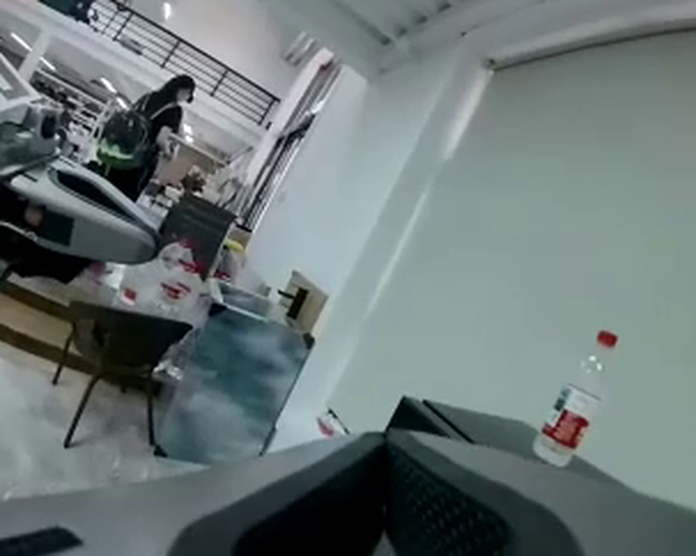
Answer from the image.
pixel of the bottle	(573, 403)
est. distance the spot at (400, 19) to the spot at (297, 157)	6 ft
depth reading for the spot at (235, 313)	5 ft
